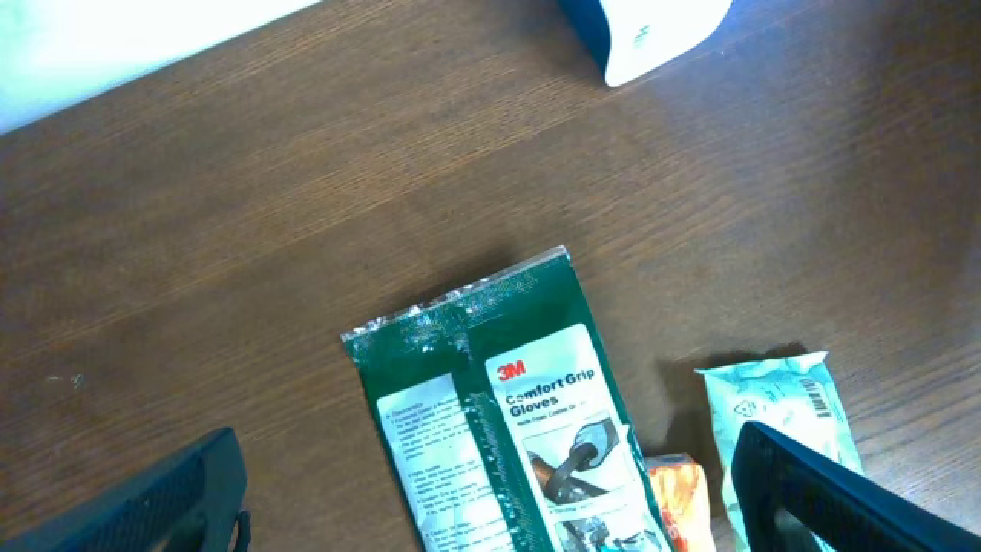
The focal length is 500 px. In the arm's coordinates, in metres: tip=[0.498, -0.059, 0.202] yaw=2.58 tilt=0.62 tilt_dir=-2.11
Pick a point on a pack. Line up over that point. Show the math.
Pack: pixel (498, 411)
Spot straight below the gripper: (495, 393)
Gap right in the picture ≈ 0.002 m
Gap up in the picture ≈ -0.009 m
Picture right, in the arm's axes = (cos(yaw), sin(yaw)) = (cos(2.58), sin(2.58)) = (-0.846, 0.533)
Picture up, in the arm's axes = (-sin(yaw), cos(yaw)) = (-0.533, -0.846)
Move = gap right * picture right + gap up * picture up = 0.002 * (-0.846, 0.533) + (-0.009) * (-0.533, -0.846) = (0.003, 0.009) m
New position = tip + move = (0.498, -0.059) + (0.003, 0.009) = (0.501, -0.050) m
Distance to move = sqrt(0.003^2 + 0.009^2) = 0.009 m
Already lined up (within 0.02 m)? 0.009 < 0.02, so yes
